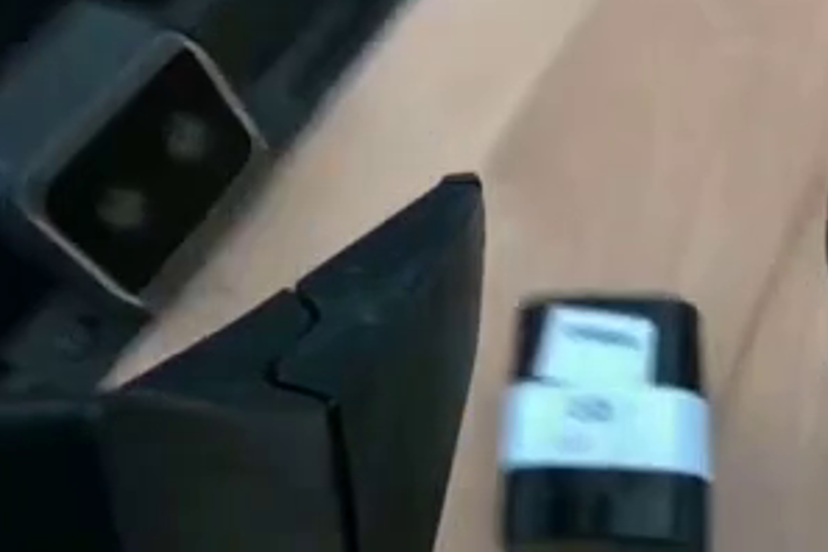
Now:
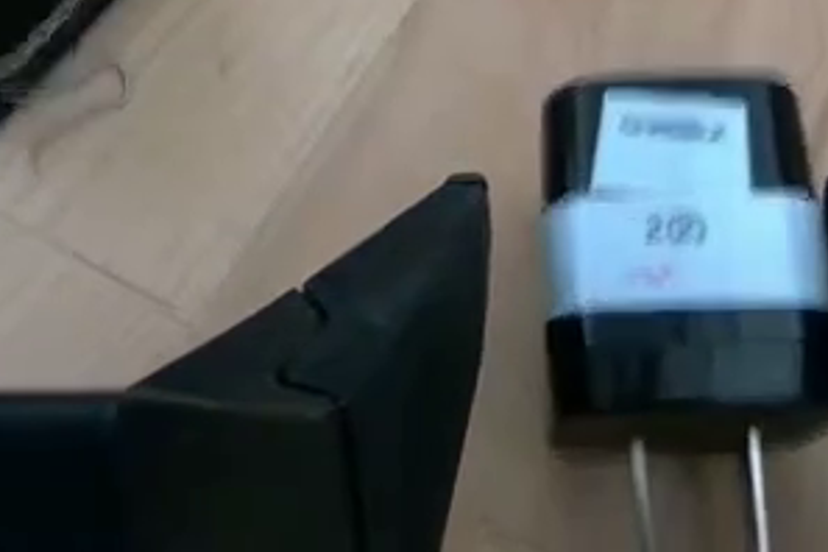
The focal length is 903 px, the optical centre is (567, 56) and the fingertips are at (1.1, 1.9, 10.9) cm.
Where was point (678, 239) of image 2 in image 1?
[595, 418]
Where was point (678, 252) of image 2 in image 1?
[593, 427]
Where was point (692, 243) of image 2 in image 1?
[604, 422]
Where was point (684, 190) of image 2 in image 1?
[604, 383]
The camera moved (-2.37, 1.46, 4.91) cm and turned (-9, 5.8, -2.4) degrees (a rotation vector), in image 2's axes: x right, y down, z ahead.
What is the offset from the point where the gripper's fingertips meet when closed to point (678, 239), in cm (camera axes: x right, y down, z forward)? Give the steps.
Match in image 1: (595, 418)
Lens distortion: small
With the camera's turn undone = (595, 418) rotated by (9, -5.8, 2.4) degrees = (493, 262)
Shift in x = 493 - 678 = -185 px
Pixels from centre = 493 - 567 = -74 px
Depth = (focal length · move right - pixels from centre · move ahead) / shift = (903 · (-2.37) - (-74) · 4.91) / (-185) = (-2140.11 - (-363.34)) / (-185) = -1776.77 / (-185) = 9.6 cm
Right of the camera = (x - centre x) · depth / focal length = (678 - 567) · 9.6 / 903 = 1.2 cm
Down from the camera = (y - centre y) · depth / focal length = (239 - 56) · 9.6 / 903 = 1.9 cm
Offset = (right, down, depth) - fingertips = (1.2, 1.9, 9.6) - (1.1, 1.9, 10.9) = (0.1, 0.0, -1.3) cm
Would the fingertips close on that exact spot? yes
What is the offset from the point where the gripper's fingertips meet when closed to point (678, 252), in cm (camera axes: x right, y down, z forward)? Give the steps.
Match in image 1: (593, 427)
Lens distortion: small
With the camera's turn undone = (593, 427) rotated by (9, -5.8, 2.4) degrees = (490, 270)
Shift in x = 490 - 678 = -188 px
Pixels from centre = 490 - 567 = -77 px
Depth = (focal length · move right - pixels from centre · move ahead) / shift = (903 · (-2.37) - (-77) · 4.91) / (-188) = (-2140.11 - (-378.07)) / (-188) = -1762.04 / (-188) = 9.4 cm
Right of the camera = (x - centre x) · depth / focal length = (678 - 567) · 9.4 / 903 = 1.2 cm
Down from the camera = (y - centre y) · depth / focal length = (252 - 56) · 9.4 / 903 = 2.0 cm
Offset = (right, down, depth) - fingertips = (1.2, 2.0, 9.4) - (1.1, 1.9, 10.9) = (0.1, 0.1, -1.5) cm
Would the fingertips close on that exact spot? yes
